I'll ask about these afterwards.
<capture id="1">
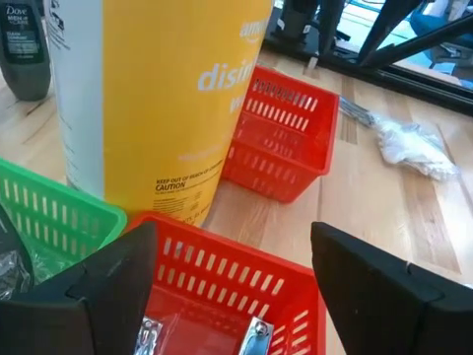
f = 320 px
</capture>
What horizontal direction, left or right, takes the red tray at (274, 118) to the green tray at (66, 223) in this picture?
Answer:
left
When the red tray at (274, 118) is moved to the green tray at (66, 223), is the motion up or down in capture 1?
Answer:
down
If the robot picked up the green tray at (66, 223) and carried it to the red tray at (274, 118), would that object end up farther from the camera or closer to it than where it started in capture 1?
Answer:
farther
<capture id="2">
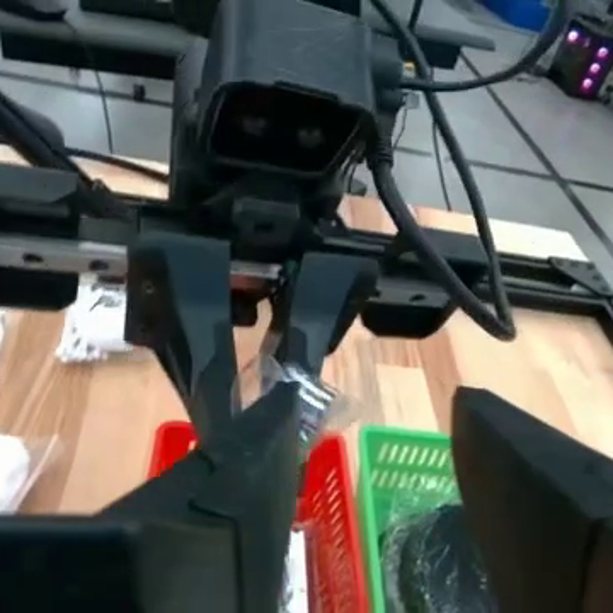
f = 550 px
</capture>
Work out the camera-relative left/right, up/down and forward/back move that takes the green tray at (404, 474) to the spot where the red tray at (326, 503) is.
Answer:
left 5.3cm, down 0.9cm, back 3.1cm
